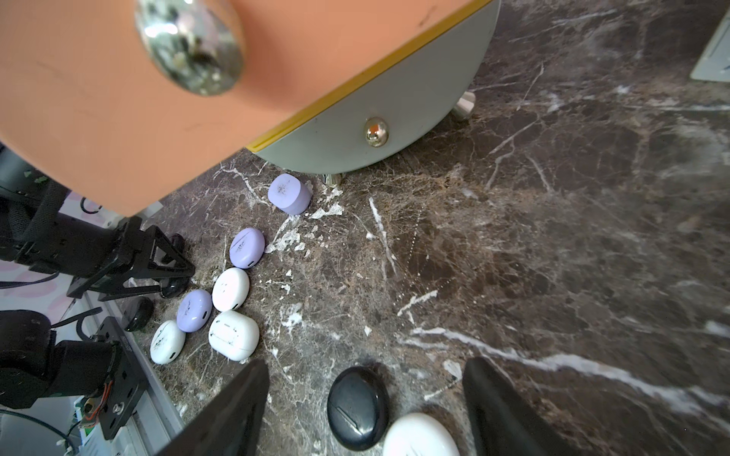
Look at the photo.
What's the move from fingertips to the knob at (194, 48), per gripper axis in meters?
0.036 meters left, 0.096 meters up and 0.002 meters forward in the hand's frame.
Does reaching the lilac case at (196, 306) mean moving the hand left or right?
It's left for the lilac case at (196, 306).
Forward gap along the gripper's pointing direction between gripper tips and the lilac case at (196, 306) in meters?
I'd say 0.179 meters.
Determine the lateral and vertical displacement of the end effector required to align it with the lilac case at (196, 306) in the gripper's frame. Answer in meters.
The in-plane displacement from the gripper axis to the lilac case at (196, 306) amounts to 0.207 meters left and 0.134 meters down.
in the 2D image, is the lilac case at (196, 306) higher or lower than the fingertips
The lilac case at (196, 306) is higher in the 2D image.
